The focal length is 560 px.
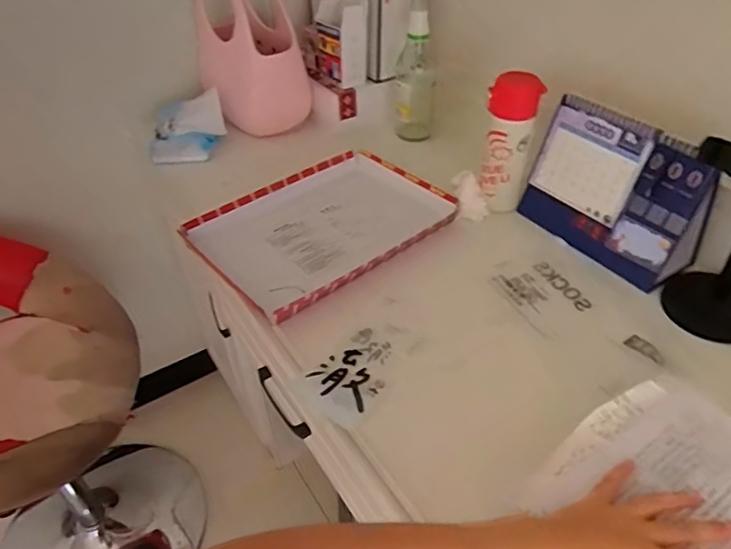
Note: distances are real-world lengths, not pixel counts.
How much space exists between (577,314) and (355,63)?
568 mm

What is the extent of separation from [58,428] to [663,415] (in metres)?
0.808

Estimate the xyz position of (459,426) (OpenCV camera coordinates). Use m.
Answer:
(0.097, 0.156, 0.573)

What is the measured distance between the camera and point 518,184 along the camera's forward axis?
2.657ft

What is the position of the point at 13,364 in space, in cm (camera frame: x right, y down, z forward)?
(-56.4, 14.3, 89.3)

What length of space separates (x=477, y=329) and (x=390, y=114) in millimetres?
493

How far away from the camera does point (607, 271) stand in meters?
0.743

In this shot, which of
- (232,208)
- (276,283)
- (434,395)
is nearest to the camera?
(434,395)

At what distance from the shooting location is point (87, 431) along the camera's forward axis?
81.3 centimetres

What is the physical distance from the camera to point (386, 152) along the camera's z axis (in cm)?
102.5

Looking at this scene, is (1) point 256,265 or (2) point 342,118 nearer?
(1) point 256,265

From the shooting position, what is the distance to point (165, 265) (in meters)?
1.202

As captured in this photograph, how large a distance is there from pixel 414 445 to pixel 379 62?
67.6 cm

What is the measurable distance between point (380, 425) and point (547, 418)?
0.168 m

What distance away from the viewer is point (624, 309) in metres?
0.693

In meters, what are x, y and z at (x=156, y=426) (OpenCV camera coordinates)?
(-0.533, 0.388, 1.423)

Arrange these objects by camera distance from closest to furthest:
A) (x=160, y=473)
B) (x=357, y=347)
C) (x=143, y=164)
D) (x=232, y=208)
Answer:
(x=357, y=347)
(x=232, y=208)
(x=143, y=164)
(x=160, y=473)

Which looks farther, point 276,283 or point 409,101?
point 409,101

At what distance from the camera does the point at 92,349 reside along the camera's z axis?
3.024ft

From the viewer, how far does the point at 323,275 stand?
2.427 ft

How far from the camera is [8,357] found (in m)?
0.909

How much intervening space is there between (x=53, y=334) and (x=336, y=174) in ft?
1.818

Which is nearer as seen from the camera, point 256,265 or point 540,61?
point 256,265
